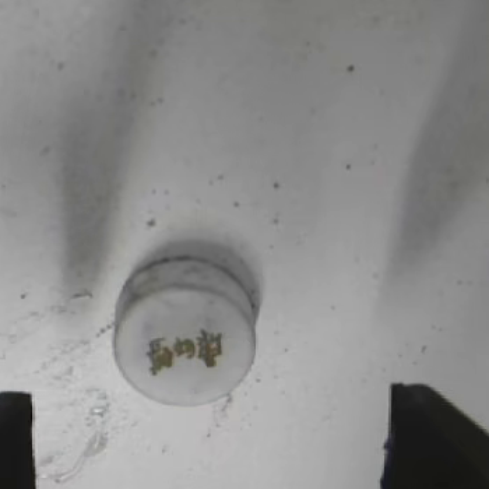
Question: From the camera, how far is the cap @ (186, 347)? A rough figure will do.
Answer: approx. 0.13 m

